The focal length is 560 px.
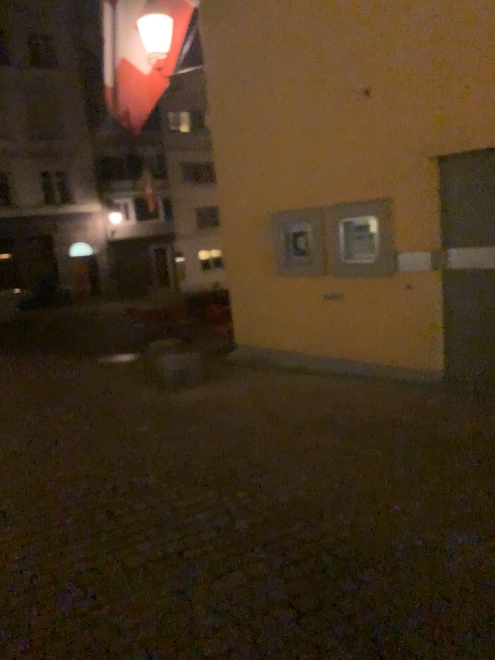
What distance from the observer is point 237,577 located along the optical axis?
252cm

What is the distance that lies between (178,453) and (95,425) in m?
1.21

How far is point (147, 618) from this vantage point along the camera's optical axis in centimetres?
229

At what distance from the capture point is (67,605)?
242cm

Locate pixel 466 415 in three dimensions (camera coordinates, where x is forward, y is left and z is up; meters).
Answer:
(4.29, -1.70, -0.71)

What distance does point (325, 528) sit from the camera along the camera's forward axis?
9.49 ft

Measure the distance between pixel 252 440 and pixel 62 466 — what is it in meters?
1.42

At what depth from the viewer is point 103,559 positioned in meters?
2.76

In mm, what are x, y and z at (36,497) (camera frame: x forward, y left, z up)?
(3596, 1357, -1128)

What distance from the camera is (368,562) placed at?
2.56 m

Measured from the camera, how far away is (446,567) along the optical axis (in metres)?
2.47

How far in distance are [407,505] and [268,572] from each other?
95 centimetres

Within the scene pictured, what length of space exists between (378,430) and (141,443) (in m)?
1.86

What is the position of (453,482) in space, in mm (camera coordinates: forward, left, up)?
(3279, -1220, -938)

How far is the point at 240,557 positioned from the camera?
8.80ft

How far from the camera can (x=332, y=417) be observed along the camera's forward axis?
4672 millimetres
